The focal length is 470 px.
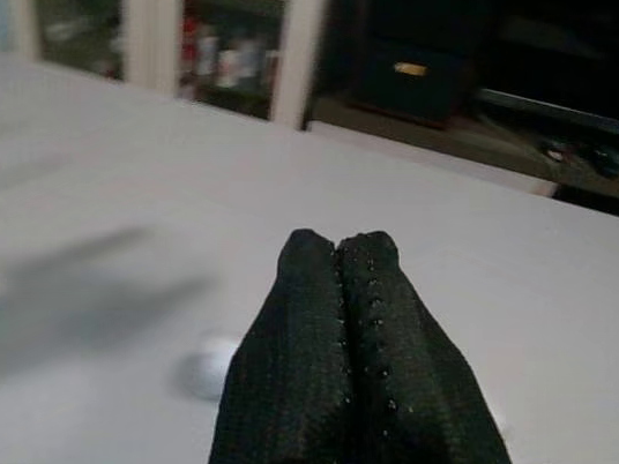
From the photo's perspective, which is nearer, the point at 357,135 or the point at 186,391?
the point at 186,391

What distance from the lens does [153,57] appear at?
101.0 centimetres

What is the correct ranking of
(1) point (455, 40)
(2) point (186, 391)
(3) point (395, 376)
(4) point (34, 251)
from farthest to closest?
(1) point (455, 40), (4) point (34, 251), (2) point (186, 391), (3) point (395, 376)

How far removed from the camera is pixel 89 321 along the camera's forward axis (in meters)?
0.28

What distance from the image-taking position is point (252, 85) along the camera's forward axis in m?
1.04

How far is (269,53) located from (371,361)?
1032 millimetres

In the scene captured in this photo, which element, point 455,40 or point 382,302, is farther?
point 455,40

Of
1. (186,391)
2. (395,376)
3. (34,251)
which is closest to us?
(395,376)

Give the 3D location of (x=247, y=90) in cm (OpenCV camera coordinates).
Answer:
(-14.1, -32.2, 104.5)

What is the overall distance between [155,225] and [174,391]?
15.9 centimetres

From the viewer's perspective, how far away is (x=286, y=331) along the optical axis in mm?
65

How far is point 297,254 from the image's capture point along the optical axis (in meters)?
0.09

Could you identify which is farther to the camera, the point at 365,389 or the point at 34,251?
the point at 34,251

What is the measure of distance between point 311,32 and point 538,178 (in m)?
0.55

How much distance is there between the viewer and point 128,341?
0.27m

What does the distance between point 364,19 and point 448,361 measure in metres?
0.96

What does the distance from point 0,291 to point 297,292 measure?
287 mm

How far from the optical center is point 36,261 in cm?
31.3

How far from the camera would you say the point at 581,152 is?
1.00m

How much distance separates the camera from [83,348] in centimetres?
26.2

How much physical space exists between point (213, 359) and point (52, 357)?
0.282 feet

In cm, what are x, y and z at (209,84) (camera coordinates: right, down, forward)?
(-23.0, -33.9, 105.5)

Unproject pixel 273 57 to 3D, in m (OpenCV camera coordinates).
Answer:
(-0.080, -0.384, 1.006)
